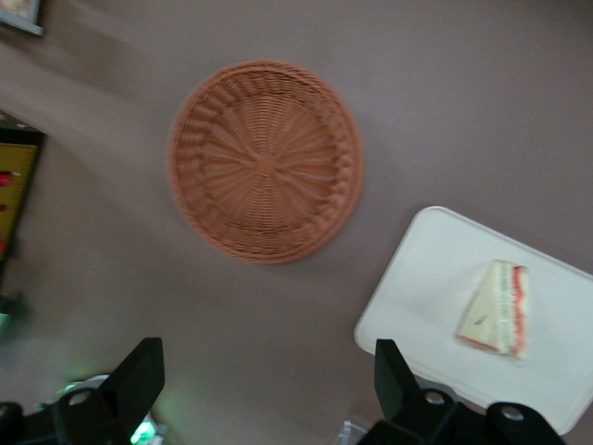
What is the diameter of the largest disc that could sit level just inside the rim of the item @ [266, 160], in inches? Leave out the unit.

10.8

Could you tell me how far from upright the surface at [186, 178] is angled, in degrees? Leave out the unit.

35

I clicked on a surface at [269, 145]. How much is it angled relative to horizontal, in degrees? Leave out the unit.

1

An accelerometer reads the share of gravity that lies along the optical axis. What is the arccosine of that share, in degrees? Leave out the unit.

12

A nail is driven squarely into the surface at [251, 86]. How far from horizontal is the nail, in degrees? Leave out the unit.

33

